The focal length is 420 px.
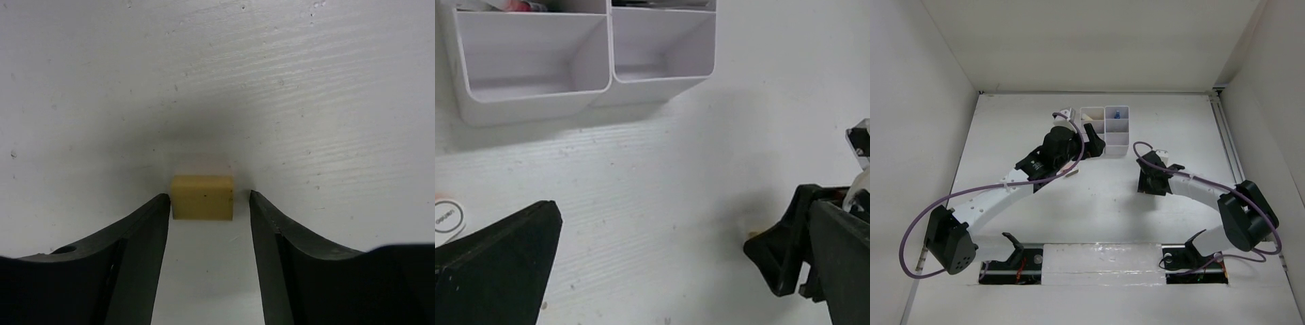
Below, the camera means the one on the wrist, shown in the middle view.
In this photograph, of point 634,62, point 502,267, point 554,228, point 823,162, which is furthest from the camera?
point 823,162

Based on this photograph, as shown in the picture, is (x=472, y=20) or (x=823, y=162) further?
(x=823, y=162)

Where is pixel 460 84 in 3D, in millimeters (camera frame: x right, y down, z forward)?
(-124, -51, 287)

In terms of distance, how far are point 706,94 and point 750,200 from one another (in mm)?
121

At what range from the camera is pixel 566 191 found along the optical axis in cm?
35.1

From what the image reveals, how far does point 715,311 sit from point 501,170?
0.753 feet

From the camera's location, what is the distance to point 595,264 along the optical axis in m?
0.352

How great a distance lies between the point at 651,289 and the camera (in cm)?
36.9

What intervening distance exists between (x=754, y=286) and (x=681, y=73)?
22.5cm

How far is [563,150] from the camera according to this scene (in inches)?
14.03

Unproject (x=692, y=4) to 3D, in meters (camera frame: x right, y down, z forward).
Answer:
(0.034, -0.135, 0.354)

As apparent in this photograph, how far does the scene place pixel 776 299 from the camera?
0.427 meters

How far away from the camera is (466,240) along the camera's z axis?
0.359 ft

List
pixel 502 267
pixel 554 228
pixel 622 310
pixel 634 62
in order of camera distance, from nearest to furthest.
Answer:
1. pixel 502 267
2. pixel 554 228
3. pixel 622 310
4. pixel 634 62

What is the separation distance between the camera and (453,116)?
0.325 meters

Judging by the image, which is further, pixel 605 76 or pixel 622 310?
pixel 622 310

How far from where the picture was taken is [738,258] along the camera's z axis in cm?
41.5

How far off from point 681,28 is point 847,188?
0.191 meters

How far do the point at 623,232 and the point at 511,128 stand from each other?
0.124 m

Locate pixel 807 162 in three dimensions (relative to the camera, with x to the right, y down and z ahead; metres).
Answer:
(0.184, 0.000, 0.481)

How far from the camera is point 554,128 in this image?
1.168 ft

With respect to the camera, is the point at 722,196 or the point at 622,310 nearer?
the point at 622,310

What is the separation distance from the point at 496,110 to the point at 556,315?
162 millimetres
